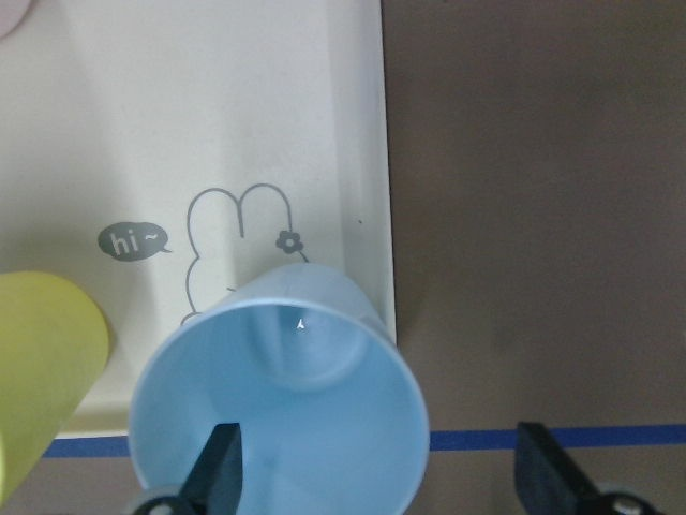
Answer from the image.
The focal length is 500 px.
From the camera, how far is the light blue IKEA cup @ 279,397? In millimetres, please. 197 mm
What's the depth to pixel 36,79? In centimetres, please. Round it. 19 cm
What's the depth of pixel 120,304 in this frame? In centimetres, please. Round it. 21 cm
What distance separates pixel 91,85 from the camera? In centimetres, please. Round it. 19 cm
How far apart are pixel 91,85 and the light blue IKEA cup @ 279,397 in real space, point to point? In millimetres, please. 139 mm
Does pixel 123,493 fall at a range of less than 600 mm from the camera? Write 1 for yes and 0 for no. 1
